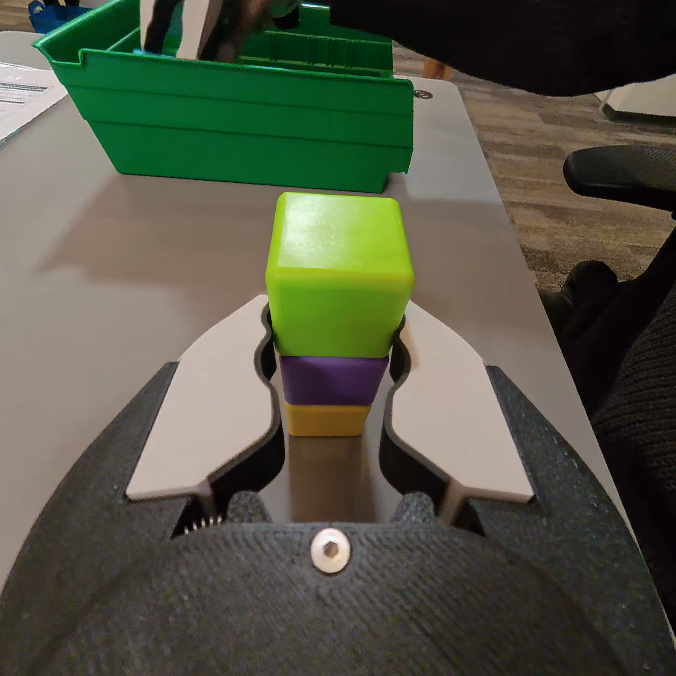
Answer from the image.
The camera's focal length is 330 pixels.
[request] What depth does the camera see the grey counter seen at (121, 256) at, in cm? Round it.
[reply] It's roughly 26 centimetres from the lens.
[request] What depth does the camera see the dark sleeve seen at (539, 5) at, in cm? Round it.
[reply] It's roughly 24 centimetres from the lens.
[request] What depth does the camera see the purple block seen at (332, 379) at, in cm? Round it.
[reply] It's roughly 13 centimetres from the lens.
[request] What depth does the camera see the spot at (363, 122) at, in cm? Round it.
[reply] It's roughly 27 centimetres from the lens.
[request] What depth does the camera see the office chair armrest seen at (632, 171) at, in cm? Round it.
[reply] It's roughly 32 centimetres from the lens.
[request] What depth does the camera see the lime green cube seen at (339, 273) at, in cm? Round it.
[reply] It's roughly 9 centimetres from the lens.
